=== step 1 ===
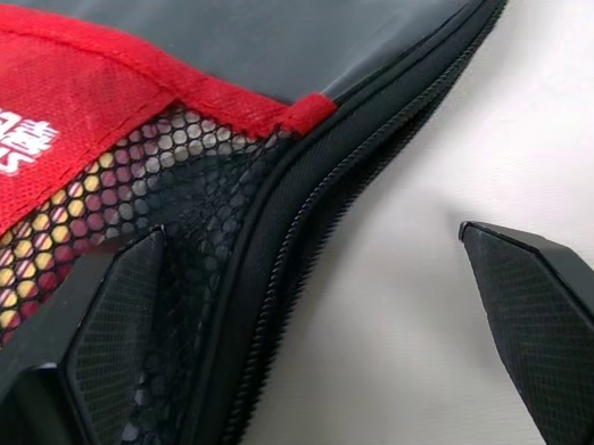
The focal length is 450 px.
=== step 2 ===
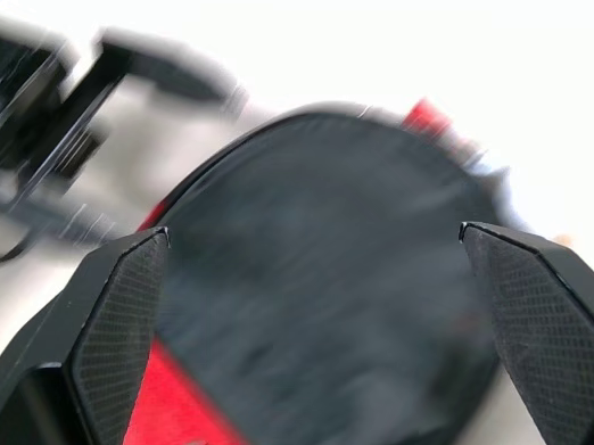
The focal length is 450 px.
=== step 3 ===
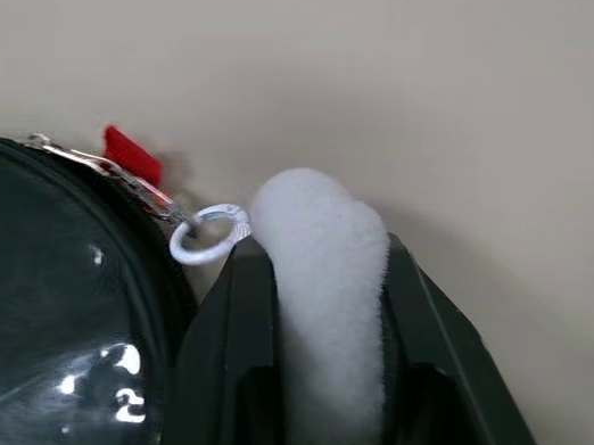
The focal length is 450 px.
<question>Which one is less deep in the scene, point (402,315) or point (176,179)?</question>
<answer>Point (402,315).</answer>
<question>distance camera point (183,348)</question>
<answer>Roughly 2.4 inches.</answer>
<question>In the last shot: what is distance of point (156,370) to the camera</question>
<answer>Roughly 4.4 inches.</answer>
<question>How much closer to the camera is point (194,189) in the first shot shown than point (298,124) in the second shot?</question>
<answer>5.8 inches.</answer>
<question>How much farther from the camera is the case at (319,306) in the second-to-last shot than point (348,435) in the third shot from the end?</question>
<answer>3.5 inches.</answer>
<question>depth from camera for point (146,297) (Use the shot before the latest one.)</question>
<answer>Roughly 3.5 inches.</answer>
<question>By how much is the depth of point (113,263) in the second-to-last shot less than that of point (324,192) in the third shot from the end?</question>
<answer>1.0 inches.</answer>
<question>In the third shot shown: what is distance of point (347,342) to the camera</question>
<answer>Roughly 2.6 inches.</answer>
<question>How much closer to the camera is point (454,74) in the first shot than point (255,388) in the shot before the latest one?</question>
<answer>2.8 inches.</answer>
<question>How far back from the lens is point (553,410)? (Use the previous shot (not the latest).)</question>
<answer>Roughly 3.0 inches.</answer>
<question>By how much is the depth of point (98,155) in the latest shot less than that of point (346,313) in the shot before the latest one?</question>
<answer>2.1 inches.</answer>
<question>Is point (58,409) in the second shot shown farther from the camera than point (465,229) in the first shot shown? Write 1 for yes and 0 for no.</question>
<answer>0</answer>
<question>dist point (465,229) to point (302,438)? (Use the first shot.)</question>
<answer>Roughly 2.3 inches.</answer>
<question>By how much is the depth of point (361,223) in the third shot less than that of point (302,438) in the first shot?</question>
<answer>1.1 inches.</answer>
